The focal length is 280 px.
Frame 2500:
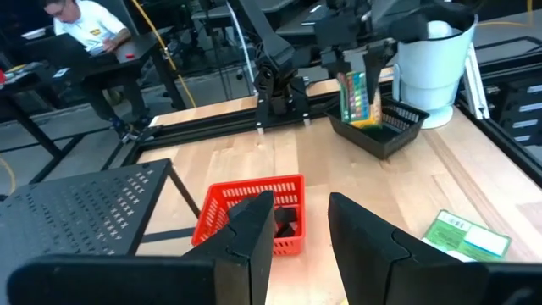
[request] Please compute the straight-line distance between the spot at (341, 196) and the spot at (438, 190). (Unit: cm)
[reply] 37.4 cm
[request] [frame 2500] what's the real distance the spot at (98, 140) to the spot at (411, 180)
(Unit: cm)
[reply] 290.0 cm
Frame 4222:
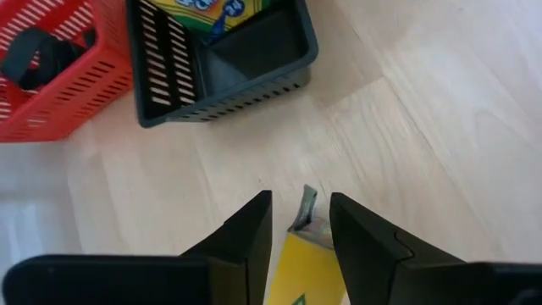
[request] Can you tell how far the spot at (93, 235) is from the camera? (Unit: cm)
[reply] 23.7 cm
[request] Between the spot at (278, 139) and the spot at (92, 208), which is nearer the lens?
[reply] the spot at (278, 139)
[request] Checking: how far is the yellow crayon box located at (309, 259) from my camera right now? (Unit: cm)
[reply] 17.3 cm
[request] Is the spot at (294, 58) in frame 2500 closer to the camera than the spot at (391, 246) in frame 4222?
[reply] no
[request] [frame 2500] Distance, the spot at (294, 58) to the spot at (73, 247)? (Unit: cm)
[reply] 43.1 cm
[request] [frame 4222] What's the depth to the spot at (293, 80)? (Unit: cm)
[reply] 16.6 cm
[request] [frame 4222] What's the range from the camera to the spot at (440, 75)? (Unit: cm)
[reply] 16.4 cm
